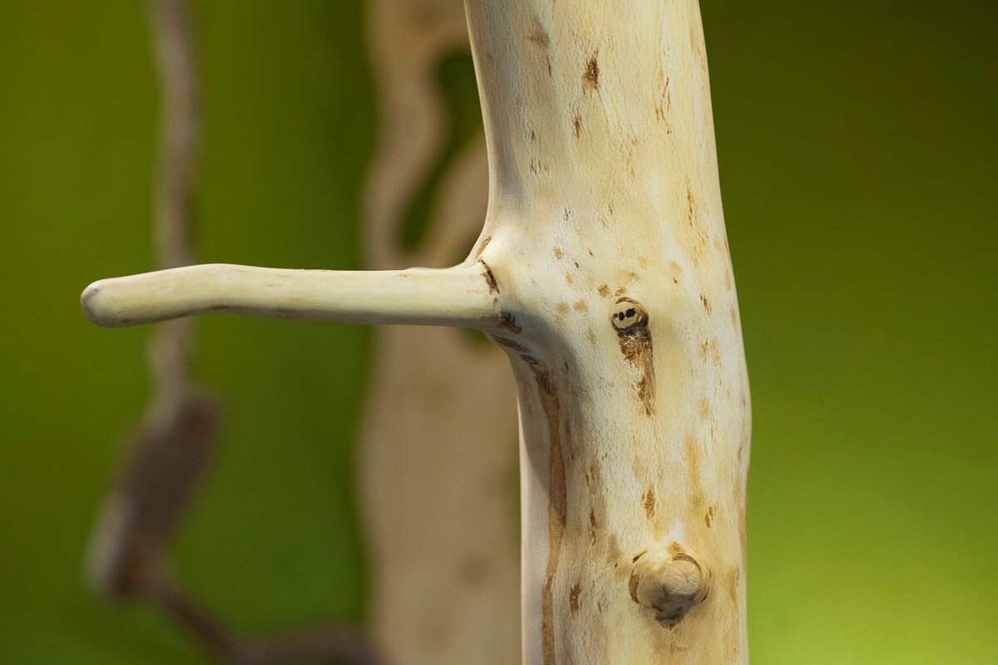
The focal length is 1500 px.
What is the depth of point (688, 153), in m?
0.557
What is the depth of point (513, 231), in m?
0.544
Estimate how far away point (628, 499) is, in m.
0.536
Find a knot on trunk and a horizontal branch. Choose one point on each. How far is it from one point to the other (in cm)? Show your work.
Knot on trunk: at (668, 583), depth ~ 52.8 cm
Horizontal branch: at (295, 296), depth ~ 50.6 cm
Offset across the image ~ 16.3 cm
Depth offset = 52.8 - 50.6 = 2.2 cm
Total distance = sqrt(offset across the image**2 + depth offset**2) = sqrt(16.3**2 + 2.2**2) = 16.4 cm
